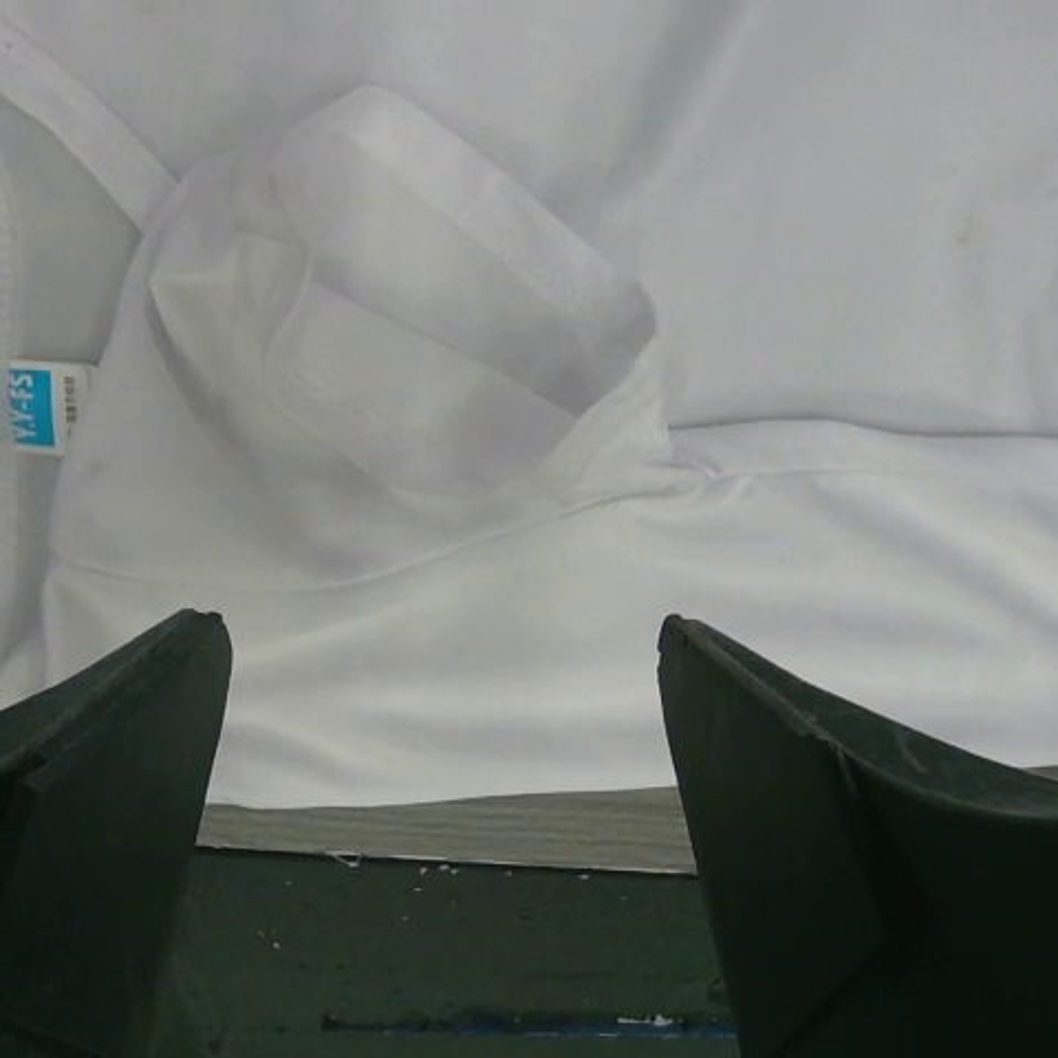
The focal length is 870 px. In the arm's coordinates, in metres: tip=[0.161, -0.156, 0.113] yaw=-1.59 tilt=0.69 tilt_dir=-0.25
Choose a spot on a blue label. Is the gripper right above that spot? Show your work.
Blue label: at (29, 384)
Spot straight below the gripper: (377, 525)
Error right in the picture ≈ -0.088 m
Error up in the picture ≈ 0.040 m
Picture right, in the arm's axes = (cos(yaw), sin(yaw)) = (cos(-1.59), sin(-1.59)) = (-0.019, -1.000)
Picture up, in the arm's axes = (-sin(yaw), cos(yaw)) = (1.000, -0.019)
Move = error right * picture right + error up * picture up = -0.088 * (-0.019, -1.000) + 0.040 * (1.000, -0.019) = (0.042, 0.087) m
New position = tip + move = (0.161, -0.156) + (0.042, 0.087) = (0.203, -0.069) m
Length of the move = sqrt(0.042^2 + 0.087^2) = 0.097 m
Lined up (within 0.02 m)? 0.097 >= 0.02, so no
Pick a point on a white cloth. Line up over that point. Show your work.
White cloth: at (402, 265)
Spot straight below the gripper: (377, 525)
Error right in the picture ≈ 0.008 m
Error up in the picture ≈ 0.070 m
Picture right, in the arm's axes = (cos(yaw), sin(yaw)) = (cos(-1.59), sin(-1.59)) = (-0.019, -1.000)
Picture up, in the arm's axes = (-sin(yaw), cos(yaw)) = (1.000, -0.019)
Move = error right * picture right + error up * picture up = 0.008 * (-0.019, -1.000) + 0.070 * (1.000, -0.019) = (0.070, -0.009) m
New position = tip + move = (0.161, -0.156) + (0.070, -0.009) = (0.231, -0.165) m
Length of the move = sqrt(0.070^2 + (-0.009)^2) = 0.071 m
Lined up already (within 0.02 m)? 0.071 >= 0.02, so no
